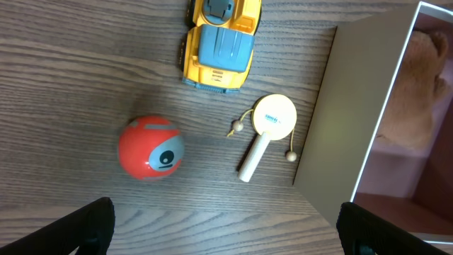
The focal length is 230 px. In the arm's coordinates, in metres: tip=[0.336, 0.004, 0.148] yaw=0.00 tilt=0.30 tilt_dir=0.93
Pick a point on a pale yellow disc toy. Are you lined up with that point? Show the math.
Pale yellow disc toy: pixel (274, 116)
Going straight down, the gripper lands at: (200, 128)
Offset right in the image ≈ 0.079 m
Offset up in the image ≈ 0.013 m
Image right, in the arm's axes = (cos(yaw), sin(yaw)) = (cos(0.00), sin(0.00)) = (1.000, 0.000)
Image up, in the arm's axes = (-sin(yaw), cos(yaw)) = (0.000, 1.000)
Move = offset right × image right + offset up × image up = 0.079 × (1.000, 0.000) + 0.013 × (0.000, 1.000) = (0.079, 0.013) m
Goal = tip + move = (0.336, 0.004) + (0.079, 0.013) = (0.415, 0.017) m
Distance to move = √(0.079² + 0.013²) = 0.080 m
Lined up (within 0.02 m)? 0.080 ≥ 0.02, so no
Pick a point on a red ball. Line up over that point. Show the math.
Red ball: pixel (151, 142)
Going straight down, the gripper lands at: (200, 128)
Offset right in the image ≈ -0.042 m
Offset up in the image ≈ 0.001 m
Image right, in the arm's axes = (cos(yaw), sin(yaw)) = (cos(0.00), sin(0.00)) = (1.000, 0.000)
Image up, in the arm's axes = (-sin(yaw), cos(yaw)) = (0.000, 1.000)
Move = offset right × image right + offset up × image up = -0.042 × (1.000, 0.000) + 0.001 × (0.000, 1.000) = (-0.042, 0.001) m
Goal = tip + move = (0.336, 0.004) + (-0.042, 0.001) = (0.294, 0.005) m
Distance to move = √((-0.042)² + 0.001²) = 0.042 m
Lined up to begin with (within 0.02 m)? 0.042 ≥ 0.02, so no
